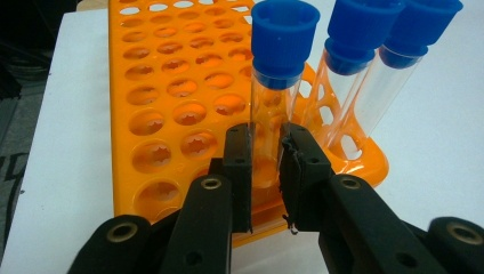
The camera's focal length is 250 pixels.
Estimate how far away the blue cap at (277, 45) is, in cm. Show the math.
Actual size ~ 1.3 cm
Edge pixels: (251, 45), (311, 45)
Apparent size = 311 - 251 = 60 px
Depth = focal length * actual size / apparent size = 250 * 1.3 / 60 = 5.4 cm
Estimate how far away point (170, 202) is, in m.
0.107
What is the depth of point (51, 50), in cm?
115.9
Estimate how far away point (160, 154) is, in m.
0.122
